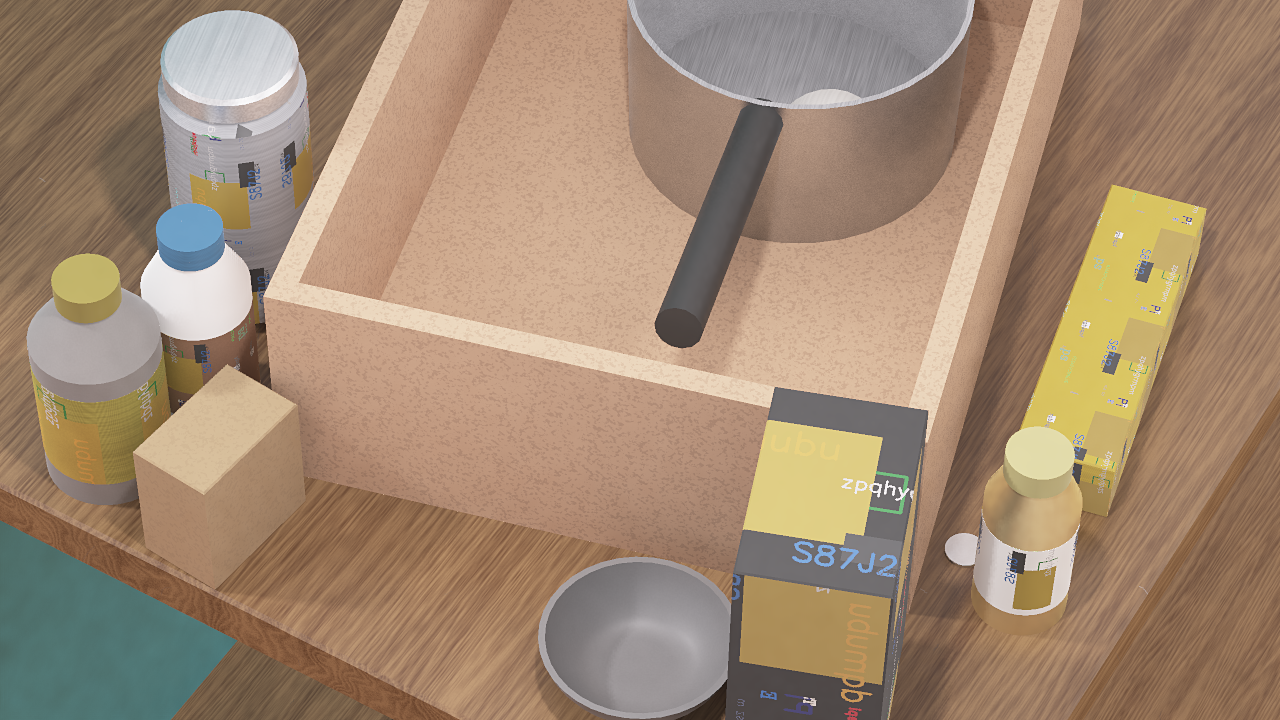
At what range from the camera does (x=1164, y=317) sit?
1746 millimetres

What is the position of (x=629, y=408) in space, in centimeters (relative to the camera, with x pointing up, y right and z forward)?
(-2.1, -0.5, 161.8)

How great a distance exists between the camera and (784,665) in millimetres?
1519

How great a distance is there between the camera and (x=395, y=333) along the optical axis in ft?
5.33

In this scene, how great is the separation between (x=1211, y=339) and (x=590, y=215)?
30.9cm

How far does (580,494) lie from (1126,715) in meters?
1.04

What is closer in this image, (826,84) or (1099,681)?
(1099,681)

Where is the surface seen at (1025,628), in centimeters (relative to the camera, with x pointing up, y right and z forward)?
(-12.0, 17.3, 165.9)

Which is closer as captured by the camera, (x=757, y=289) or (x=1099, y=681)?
(x=1099, y=681)

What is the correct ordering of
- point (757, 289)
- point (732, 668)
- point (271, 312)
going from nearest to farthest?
point (732, 668) < point (271, 312) < point (757, 289)

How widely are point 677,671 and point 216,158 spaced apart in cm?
31.5

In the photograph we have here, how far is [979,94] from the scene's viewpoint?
6.195 ft

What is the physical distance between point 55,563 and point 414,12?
72.6cm

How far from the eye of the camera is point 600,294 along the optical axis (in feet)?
5.88

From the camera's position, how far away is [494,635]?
1.66 m

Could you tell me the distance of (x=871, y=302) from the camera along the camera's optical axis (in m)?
1.79

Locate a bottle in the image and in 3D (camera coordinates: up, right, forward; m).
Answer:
(199,301), at (0.026, -0.198, 1.667)

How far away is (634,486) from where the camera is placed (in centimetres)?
165.7
